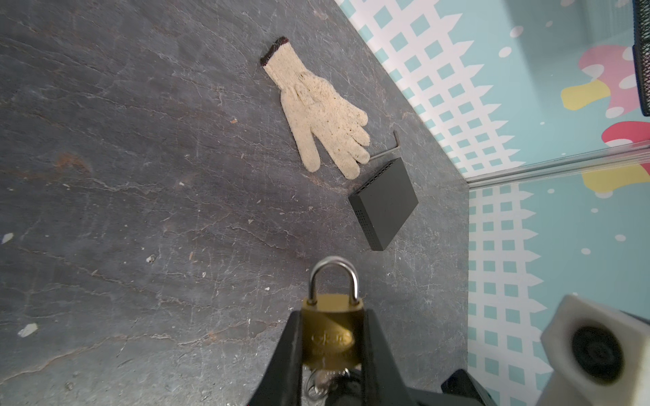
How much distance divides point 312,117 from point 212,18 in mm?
161

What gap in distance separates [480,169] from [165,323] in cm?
88.6

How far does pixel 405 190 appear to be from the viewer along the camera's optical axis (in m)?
0.448

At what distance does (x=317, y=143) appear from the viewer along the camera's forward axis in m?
0.350

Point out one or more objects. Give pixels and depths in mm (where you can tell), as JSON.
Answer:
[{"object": "flat black box", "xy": [386, 204], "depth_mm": 402}, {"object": "steel shackle", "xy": [332, 261]}, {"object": "dark hex key", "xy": [383, 154], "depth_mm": 455}, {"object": "beige knit glove", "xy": [323, 113], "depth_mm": 361}, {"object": "grey stone-patterned tabletop", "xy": [141, 210], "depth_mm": 200}]

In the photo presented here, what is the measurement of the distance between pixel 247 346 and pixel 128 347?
10.2 centimetres

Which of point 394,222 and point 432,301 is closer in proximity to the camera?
point 394,222

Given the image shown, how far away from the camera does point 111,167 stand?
19.2 centimetres

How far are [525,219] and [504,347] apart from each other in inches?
13.24

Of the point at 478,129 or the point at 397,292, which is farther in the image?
the point at 478,129

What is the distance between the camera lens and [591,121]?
54.1cm

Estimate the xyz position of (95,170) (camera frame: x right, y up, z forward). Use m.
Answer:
(-0.192, 0.020, 0.185)

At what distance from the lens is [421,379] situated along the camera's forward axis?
43.3 centimetres

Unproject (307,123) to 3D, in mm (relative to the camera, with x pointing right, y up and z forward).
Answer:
(-33, 100, 335)

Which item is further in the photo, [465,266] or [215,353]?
[465,266]

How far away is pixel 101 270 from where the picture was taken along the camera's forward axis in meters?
0.179

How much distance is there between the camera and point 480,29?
1.481 ft

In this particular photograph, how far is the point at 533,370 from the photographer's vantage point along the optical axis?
51.9 centimetres
